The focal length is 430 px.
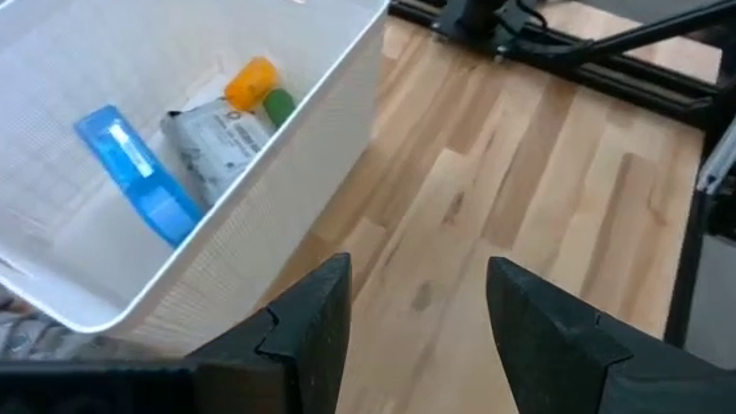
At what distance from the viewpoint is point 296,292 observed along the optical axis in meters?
0.083

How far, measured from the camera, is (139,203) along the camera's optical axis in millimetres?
386

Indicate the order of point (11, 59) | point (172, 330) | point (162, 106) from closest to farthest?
point (172, 330)
point (11, 59)
point (162, 106)

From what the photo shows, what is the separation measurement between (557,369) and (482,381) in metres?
0.406

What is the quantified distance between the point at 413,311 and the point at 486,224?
14.2 cm

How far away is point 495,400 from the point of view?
0.428 m

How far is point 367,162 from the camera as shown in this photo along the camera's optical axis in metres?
0.566

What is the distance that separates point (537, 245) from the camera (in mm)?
506

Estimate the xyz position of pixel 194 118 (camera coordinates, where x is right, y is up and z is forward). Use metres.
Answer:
(-0.214, 0.111, 0.538)

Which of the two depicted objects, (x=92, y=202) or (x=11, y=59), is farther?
(x=92, y=202)

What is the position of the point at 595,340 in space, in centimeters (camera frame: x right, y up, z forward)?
(3.5, -2.0, 6.3)

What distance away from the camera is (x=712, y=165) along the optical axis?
0.532m

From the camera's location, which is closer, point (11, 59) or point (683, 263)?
point (11, 59)

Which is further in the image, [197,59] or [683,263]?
[197,59]

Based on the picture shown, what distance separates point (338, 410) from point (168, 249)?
268mm

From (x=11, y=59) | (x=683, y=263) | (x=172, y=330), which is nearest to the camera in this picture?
(x=172, y=330)

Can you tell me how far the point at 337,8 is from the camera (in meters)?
0.439

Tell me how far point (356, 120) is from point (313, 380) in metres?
0.423

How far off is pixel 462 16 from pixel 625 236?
399mm

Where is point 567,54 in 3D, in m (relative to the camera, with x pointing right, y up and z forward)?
(0.292, 0.222, 0.605)

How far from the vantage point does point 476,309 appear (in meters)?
0.472

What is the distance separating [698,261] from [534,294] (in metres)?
0.556

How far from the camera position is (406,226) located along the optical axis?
20.54 inches
